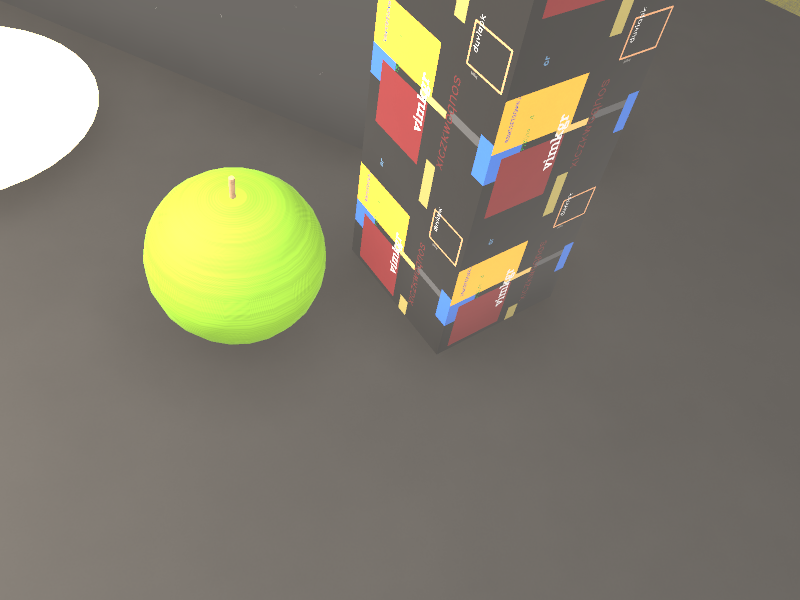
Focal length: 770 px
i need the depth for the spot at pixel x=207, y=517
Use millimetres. 299 mm
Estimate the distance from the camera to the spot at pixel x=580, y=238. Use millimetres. 420 mm
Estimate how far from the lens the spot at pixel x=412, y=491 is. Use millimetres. 316 mm
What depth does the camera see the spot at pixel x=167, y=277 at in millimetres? 306 mm
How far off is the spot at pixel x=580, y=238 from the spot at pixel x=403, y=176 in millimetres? 139 mm
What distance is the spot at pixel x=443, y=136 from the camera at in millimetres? 285 mm
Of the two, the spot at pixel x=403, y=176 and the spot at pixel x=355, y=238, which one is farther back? the spot at pixel x=355, y=238
